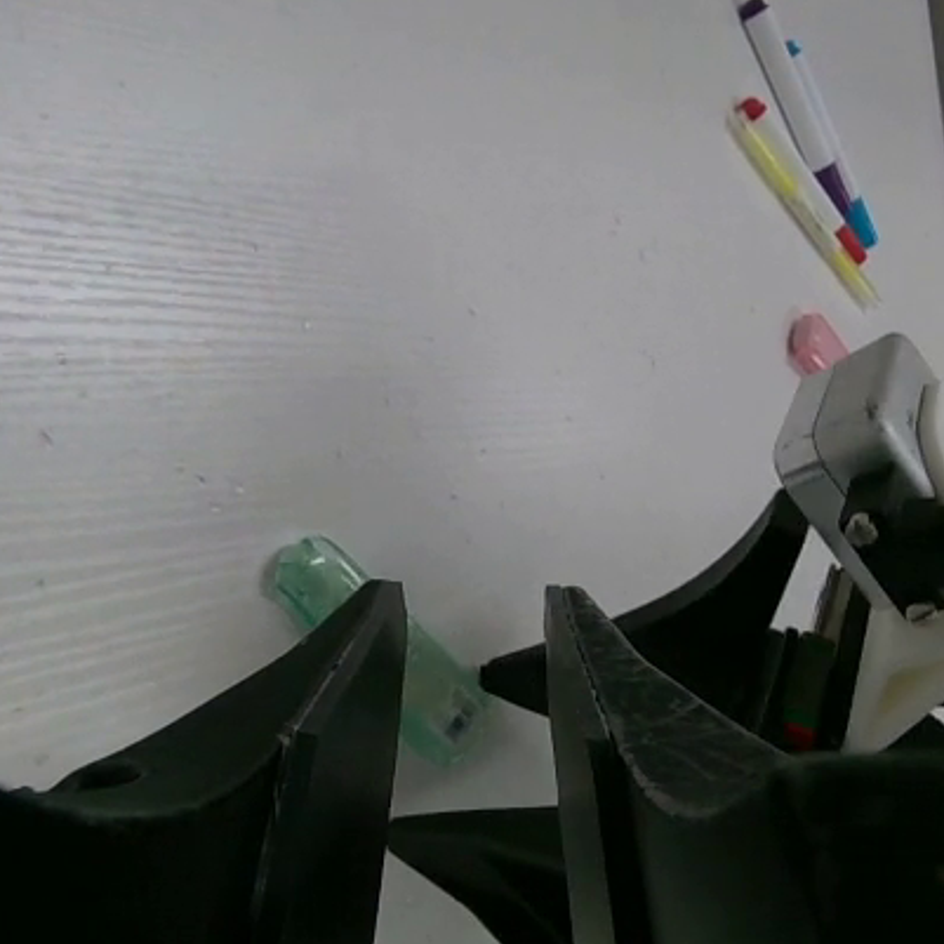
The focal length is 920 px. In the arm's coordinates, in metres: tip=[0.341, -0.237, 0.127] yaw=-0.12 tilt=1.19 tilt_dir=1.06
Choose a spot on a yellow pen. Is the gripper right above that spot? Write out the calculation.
Yellow pen: pixel (761, 147)
Where the gripper would land: (169, 614)
Error right in the picture ≈ 0.278 m
Error up in the picture ≈ 0.225 m
Picture right, in the arm's axes = (cos(yaw), sin(yaw)) = (cos(-0.12), sin(-0.12)) = (0.993, -0.120)
Picture up, in the arm's axes = (-sin(yaw), cos(yaw)) = (0.120, 0.993)
Move = error right × picture right + error up × picture up = 0.278 × (0.993, -0.120) + 0.225 × (0.120, 0.993) = (0.303, 0.190) m
Goal = tip + move = (0.341, -0.237) + (0.303, 0.190) = (0.644, -0.047) m
Distance to move = √(0.303² + 0.190²) = 0.358 m
Lined up (within 0.02 m)? 0.358 ≥ 0.02, so no
